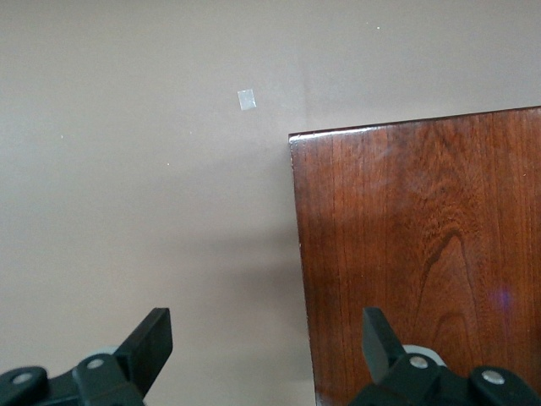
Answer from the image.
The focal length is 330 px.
How far back from the lens is the spot at (x=308, y=26)? No need to be exact.
Looks like 501 mm.

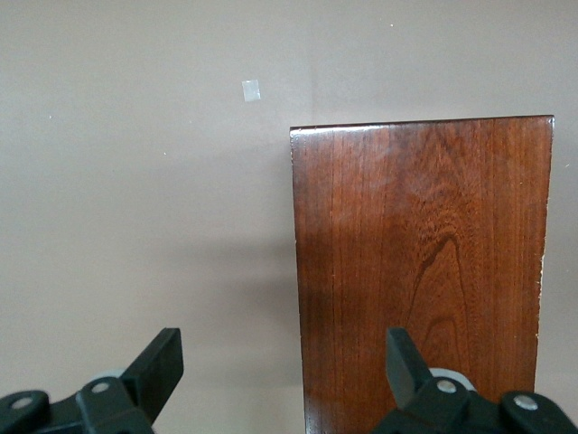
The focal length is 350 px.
How far back from the lens is the spot at (x=74, y=357)? No need to be exact.
Looks like 606 mm.

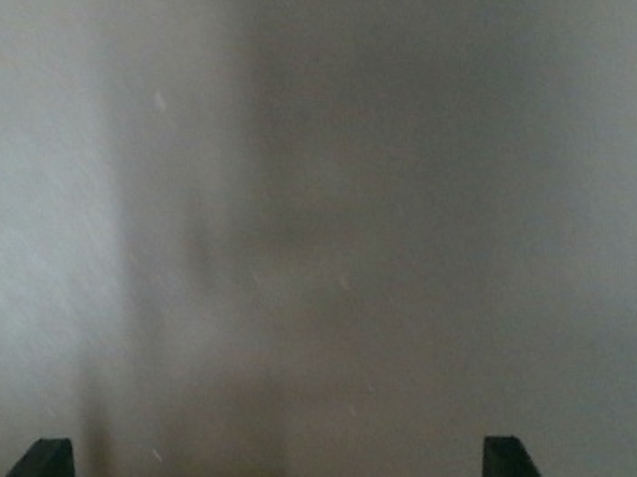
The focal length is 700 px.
How far back from the lens is the spot at (x=434, y=263)? No need to be exact.
Looks like 301 mm.

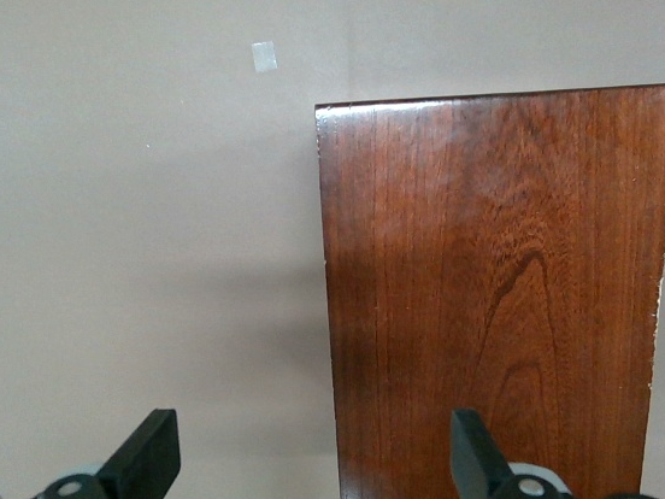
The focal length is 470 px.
How far back from the lens is the spot at (x=384, y=169)? No need to be exact.
Looks like 336 mm.

